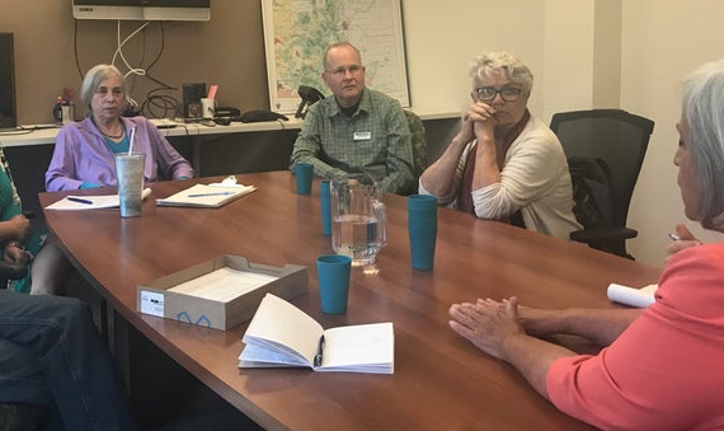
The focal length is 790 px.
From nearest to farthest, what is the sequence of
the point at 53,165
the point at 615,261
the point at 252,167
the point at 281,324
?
the point at 281,324
the point at 615,261
the point at 53,165
the point at 252,167

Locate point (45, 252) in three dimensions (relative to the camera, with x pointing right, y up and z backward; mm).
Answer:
(-1167, -136, -2860)

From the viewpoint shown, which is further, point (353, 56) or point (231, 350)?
point (353, 56)

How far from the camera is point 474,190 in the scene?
246cm

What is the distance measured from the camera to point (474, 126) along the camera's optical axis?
2.56 meters

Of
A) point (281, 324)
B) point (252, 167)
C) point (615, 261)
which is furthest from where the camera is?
point (252, 167)

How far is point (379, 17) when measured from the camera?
533 centimetres

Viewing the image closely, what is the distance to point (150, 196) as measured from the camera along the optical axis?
2754 millimetres

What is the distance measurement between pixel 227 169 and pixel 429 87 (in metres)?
1.44

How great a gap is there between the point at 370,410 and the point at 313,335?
0.85 feet

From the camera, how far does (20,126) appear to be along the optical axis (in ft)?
14.0

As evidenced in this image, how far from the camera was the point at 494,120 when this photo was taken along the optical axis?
2588 mm

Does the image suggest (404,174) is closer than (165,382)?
No

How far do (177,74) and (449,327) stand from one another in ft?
12.4

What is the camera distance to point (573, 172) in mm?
2873

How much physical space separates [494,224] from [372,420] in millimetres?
1276

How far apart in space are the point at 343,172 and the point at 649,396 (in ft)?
8.46

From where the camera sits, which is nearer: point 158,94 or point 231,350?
point 231,350

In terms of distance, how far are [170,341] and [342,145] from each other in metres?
2.43

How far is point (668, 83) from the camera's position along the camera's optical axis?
369 centimetres

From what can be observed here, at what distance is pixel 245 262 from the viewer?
5.40ft

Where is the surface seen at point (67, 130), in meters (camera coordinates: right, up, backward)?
(-1.28, 0.37, -3.39)

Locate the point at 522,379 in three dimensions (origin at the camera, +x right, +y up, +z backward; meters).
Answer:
(0.24, -0.24, -1.15)
